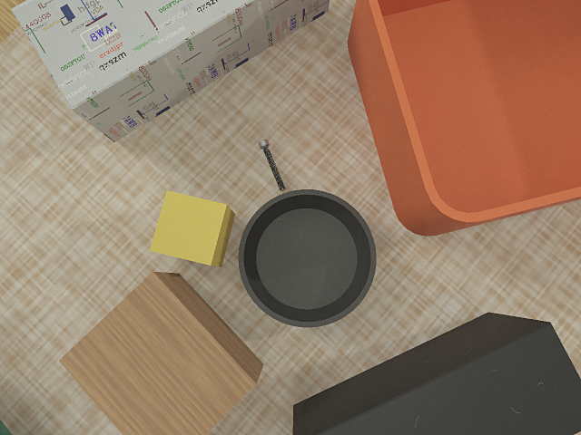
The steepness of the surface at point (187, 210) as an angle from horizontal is 0°.
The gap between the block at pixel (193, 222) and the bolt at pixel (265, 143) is 1.2 inches.
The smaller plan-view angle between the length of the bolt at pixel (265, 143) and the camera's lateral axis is 68°.
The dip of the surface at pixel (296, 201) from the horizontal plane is 64°.
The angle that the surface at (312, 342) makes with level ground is 0°.
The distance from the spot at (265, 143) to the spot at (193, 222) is 2.7 inches.
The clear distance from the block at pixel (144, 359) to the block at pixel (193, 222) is 0.4 inches.
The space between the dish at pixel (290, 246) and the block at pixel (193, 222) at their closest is 0.4 inches.
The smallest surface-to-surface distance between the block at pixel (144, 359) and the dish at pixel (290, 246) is 0.9 inches.
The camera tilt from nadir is 8°.
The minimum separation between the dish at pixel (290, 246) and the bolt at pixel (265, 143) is 0.4 inches.
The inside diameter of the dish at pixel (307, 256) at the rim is 2.8 inches.
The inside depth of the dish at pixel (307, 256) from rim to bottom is 0.5 inches.
